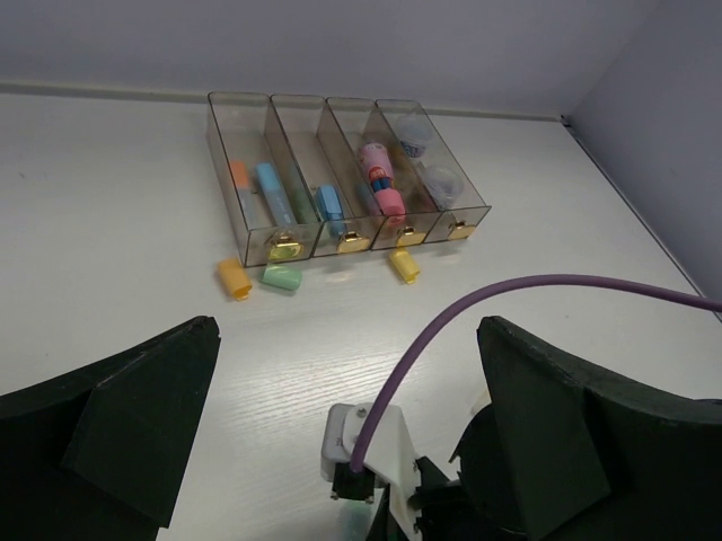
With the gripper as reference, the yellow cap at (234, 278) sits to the left.
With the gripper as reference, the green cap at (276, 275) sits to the left.
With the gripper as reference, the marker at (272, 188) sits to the left.
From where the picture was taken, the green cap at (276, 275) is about 464 millimetres away.
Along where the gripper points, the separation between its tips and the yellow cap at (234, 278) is 198 millimetres.
